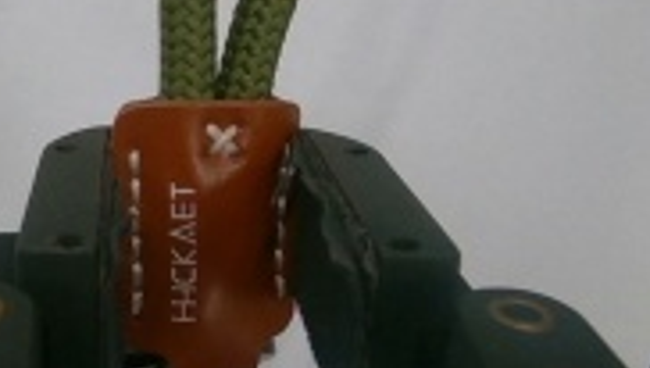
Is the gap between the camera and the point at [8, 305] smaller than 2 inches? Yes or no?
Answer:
no
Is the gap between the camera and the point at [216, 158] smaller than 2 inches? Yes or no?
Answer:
no
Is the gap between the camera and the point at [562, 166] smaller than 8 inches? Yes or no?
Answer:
no
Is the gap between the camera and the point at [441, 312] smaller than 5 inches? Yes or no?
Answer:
yes
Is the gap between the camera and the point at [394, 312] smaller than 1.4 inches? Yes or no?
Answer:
no
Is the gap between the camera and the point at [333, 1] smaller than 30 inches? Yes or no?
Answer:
yes
